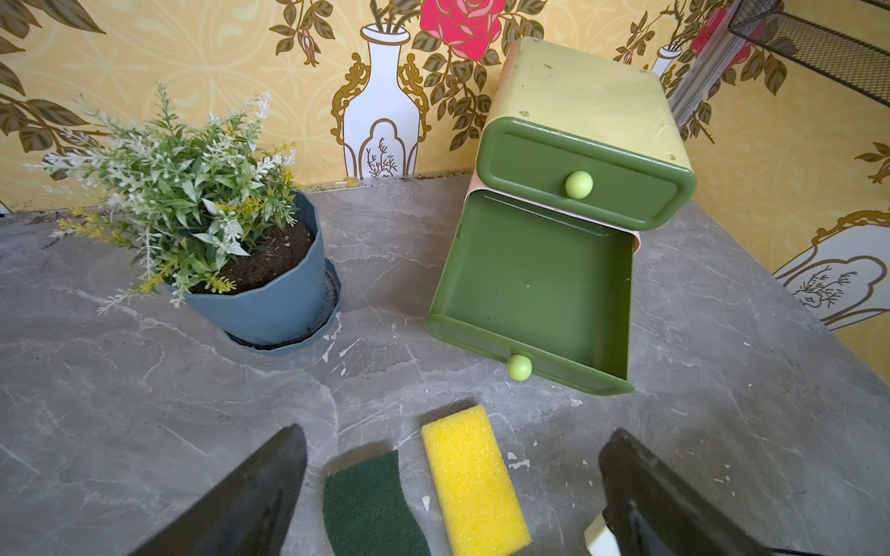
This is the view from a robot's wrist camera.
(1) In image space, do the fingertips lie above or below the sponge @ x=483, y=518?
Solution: The fingertips appear above the sponge @ x=483, y=518 in the image.
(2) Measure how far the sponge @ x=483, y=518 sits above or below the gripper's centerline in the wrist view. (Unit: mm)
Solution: Approximately 224 mm down.
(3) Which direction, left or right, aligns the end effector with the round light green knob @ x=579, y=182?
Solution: The answer is right.
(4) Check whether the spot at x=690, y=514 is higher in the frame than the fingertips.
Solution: No.
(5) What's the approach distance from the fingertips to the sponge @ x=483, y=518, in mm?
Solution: Roughly 92 mm.
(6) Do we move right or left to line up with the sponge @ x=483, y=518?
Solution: For the sponge @ x=483, y=518, it's right.
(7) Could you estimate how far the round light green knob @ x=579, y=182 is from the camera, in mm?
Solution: Approximately 286 mm.
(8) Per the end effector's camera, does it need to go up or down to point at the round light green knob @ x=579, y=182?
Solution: Go up to aim at the round light green knob @ x=579, y=182.
